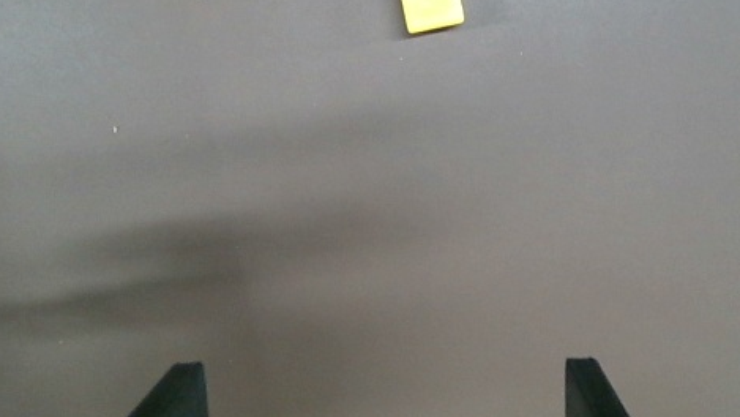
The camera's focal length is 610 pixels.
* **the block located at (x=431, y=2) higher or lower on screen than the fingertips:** higher
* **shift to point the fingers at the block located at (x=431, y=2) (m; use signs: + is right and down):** [0.018, -0.142]
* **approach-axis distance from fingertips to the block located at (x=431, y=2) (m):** 0.383
